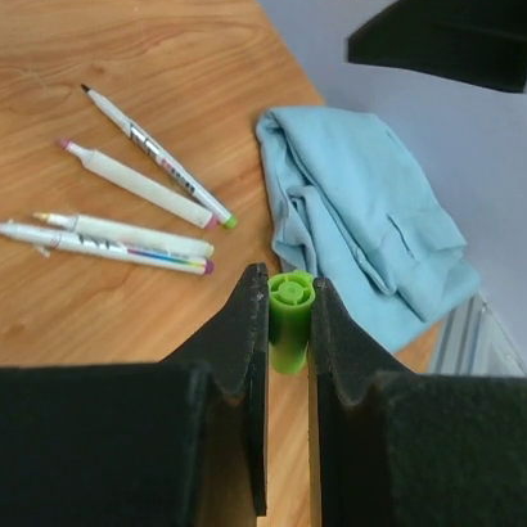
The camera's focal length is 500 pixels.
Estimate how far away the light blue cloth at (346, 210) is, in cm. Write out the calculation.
Actual span ≈ 24.0 cm
Endpoints: (271, 110), (431, 323)
Apparent span = sqrt((431 - 271)^2 + (323 - 110)^2) = 266 px
Depth = focal length * actual span / apparent span = 500 * 24.0 / 266 = 45.1 cm
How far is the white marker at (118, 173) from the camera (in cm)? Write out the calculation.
Actual span ≈ 10.7 cm
Endpoints: (58, 142), (212, 224)
Apparent span = sqrt((212 - 58)^2 + (224 - 142)^2) = 174 px
Depth = focal length * actual span / apparent span = 500 * 10.7 / 174 = 30.7 cm
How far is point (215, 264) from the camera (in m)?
0.339
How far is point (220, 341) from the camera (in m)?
0.092
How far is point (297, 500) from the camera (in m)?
0.309
